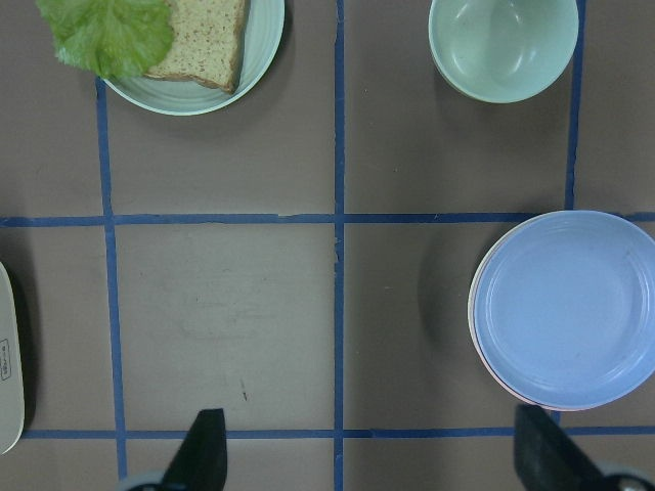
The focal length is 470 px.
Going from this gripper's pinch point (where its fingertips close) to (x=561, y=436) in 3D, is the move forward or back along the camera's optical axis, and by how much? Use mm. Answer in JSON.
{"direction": "back", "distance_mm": 37}

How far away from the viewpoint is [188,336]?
51.1cm

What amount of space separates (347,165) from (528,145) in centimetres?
18.9

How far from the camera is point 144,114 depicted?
0.484 metres

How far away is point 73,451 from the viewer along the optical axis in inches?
20.77

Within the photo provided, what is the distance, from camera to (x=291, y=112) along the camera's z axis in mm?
486

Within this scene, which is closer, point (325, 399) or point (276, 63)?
point (276, 63)

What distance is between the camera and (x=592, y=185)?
49.9cm

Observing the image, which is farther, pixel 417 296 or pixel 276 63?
pixel 417 296

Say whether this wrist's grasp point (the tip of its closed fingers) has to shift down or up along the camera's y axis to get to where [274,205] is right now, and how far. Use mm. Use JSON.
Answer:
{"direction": "up", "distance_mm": 102}

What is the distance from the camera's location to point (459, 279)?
509mm

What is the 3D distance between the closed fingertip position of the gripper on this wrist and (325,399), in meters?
0.379

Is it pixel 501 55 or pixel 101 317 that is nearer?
pixel 501 55

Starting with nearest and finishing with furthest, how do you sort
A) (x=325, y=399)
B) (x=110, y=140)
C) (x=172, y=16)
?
1. (x=172, y=16)
2. (x=110, y=140)
3. (x=325, y=399)

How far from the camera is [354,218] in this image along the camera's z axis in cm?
50.0

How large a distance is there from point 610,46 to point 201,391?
56.1 cm

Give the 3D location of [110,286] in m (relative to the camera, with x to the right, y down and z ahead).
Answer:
(-0.234, 0.042, 0.505)

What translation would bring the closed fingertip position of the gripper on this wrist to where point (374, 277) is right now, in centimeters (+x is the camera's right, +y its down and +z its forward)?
(3.4, -2.5, 34.7)

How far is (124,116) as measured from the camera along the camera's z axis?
484mm

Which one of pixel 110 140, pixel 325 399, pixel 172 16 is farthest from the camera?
pixel 325 399

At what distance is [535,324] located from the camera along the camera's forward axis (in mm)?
505

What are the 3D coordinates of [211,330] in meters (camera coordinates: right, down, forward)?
(-0.128, 0.090, 0.511)

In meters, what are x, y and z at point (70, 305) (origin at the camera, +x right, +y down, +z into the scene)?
(-0.278, 0.062, 0.507)

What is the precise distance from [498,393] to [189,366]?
1.118 ft

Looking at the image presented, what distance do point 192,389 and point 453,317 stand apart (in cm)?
29.5

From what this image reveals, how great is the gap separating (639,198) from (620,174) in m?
0.034

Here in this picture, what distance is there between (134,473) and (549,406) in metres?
0.454
